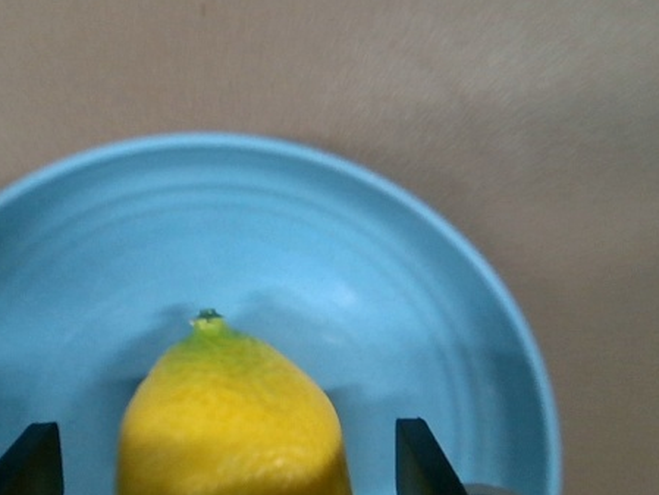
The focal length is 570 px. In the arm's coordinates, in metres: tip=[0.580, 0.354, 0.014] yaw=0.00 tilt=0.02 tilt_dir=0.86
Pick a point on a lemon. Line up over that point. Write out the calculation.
Lemon: pixel (237, 456)
Spot straight below the gripper: (230, 428)
Error right in the image ≈ 0.003 m
Error up in the image ≈ 0.011 m, ignoring height (the point only appears below the landing spot because of the viewpoint)
Image right, in the arm's axes = (cos(yaw), sin(yaw)) = (cos(0.00), sin(0.00)) = (1.000, 0.000)
Image up, in the arm's axes = (-sin(yaw), cos(yaw)) = (0.000, 1.000)
Move = error right · image right + error up · image up = 0.003 · (1.000, 0.000) + 0.011 · (0.000, 1.000) = (0.003, 0.011) m
New position = tip + move = (0.580, 0.354) + (0.003, 0.011) = (0.583, 0.365) m
Length of the move = √(0.003² + 0.011²) = 0.011 m
Lined up before moving (within 0.02 m)? 0.011 < 0.02, so yes
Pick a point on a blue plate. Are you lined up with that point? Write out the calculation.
Blue plate: pixel (193, 235)
Spot straight below the gripper: (230, 428)
Error right in the image ≈ -0.011 m
Error up in the image ≈ 0.055 m
Image right, in the arm's axes = (cos(yaw), sin(yaw)) = (cos(0.00), sin(0.00)) = (1.000, 0.000)
Image up, in the arm's axes = (-sin(yaw), cos(yaw)) = (0.000, 1.000)
Move = error right · image right + error up · image up = -0.011 · (1.000, 0.000) + 0.055 · (0.000, 1.000) = (-0.011, 0.055) m
New position = tip + move = (0.580, 0.354) + (-0.011, 0.055) = (0.569, 0.409) m
Length of the move = √((-0.011)² + 0.055²) = 0.056 m
Lined up (within 0.02 m)? 0.056 ≥ 0.02, so no
